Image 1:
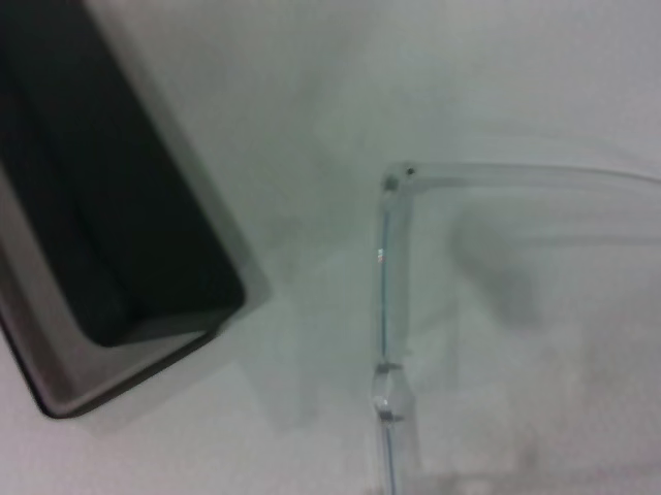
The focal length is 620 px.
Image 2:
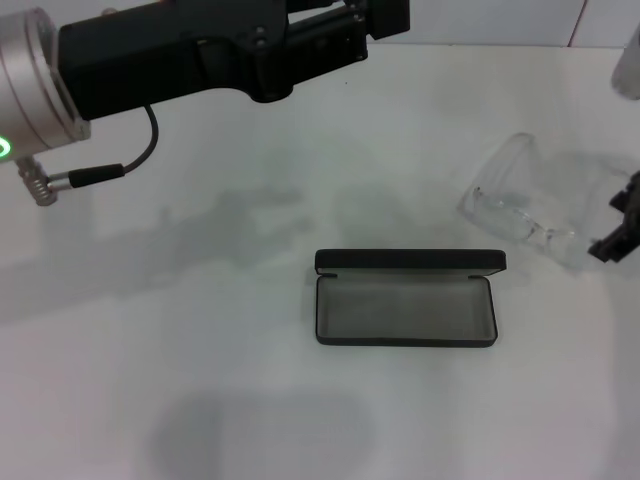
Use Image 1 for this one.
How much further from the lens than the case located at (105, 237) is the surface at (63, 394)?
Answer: around 5.7 cm
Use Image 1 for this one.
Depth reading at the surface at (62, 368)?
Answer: around 22.7 cm
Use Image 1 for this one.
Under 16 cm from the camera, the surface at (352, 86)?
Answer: no
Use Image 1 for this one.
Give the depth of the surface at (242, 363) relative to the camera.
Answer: around 22.5 cm
